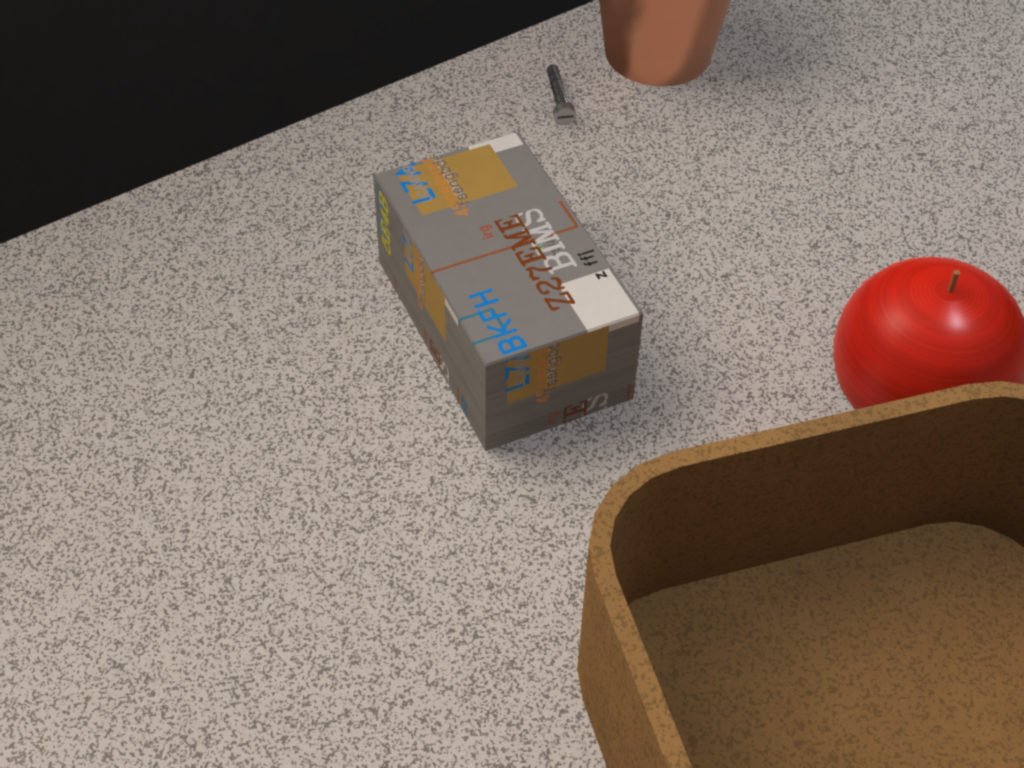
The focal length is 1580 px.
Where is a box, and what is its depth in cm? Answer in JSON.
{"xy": [506, 289], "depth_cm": 62.6}
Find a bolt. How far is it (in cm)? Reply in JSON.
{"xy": [562, 106], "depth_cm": 76.3}
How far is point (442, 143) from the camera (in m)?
0.761
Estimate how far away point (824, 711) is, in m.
0.565
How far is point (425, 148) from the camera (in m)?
0.759
